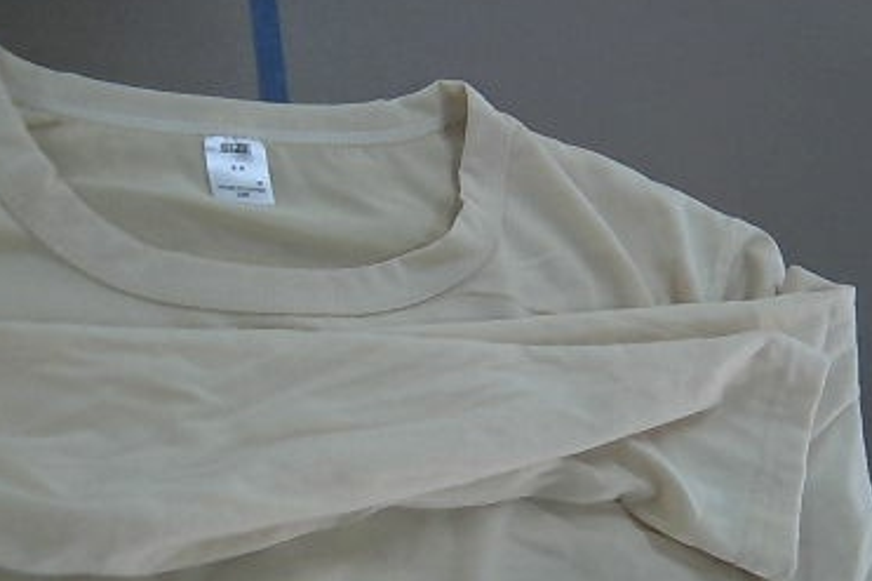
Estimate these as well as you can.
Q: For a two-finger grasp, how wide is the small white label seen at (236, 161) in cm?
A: 2.0 cm
